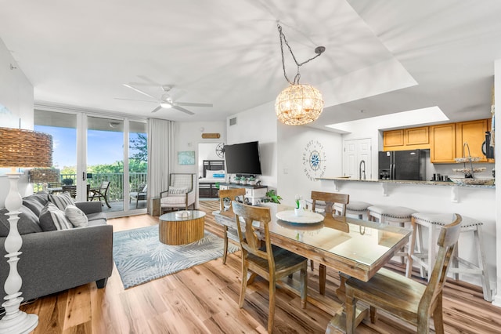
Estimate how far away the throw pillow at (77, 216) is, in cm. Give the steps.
Edge pixels: (67, 205), (84, 226)
True span ≈ 30.9 cm
Span in pixels = √((84 − 67)² + (226 − 205)²) = 27 px
Focal length ≈ 210 px
Distance from the camera = focal length × true span ÷ span in pixels = 210 × 30.9 ÷ 27 = 240.3 cm
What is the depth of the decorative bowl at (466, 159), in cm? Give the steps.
Edge pixels: (454, 160), (480, 158)
True span ≈ 28.7 cm
Span in pixels = √((480 − 454)² + (160 − 158)²) = 26 px
Distance from the camera = focal length × true span ÷ span in pixels = 210 × 28.7 ÷ 26 = 231.8 cm
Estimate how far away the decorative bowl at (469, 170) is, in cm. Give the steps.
Edge pixels: (452, 171), (485, 170)
True span ≈ 37.0 cm
Span in pixels = √((485 − 452)² + (171 − 170)²) = 33 px
Distance from the camera = focal length × true span ÷ span in pixels = 210 × 37.0 ÷ 33 = 235.5 cm
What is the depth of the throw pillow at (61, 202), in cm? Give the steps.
Edge pixels: (50, 201), (74, 201)
True span ≈ 35.9 cm
Span in pixels = 74 − 50 = 24 px
Distance from the camera = focal length × true span ÷ span in pixels = 210 × 35.9 ÷ 24 = 314.1 cm
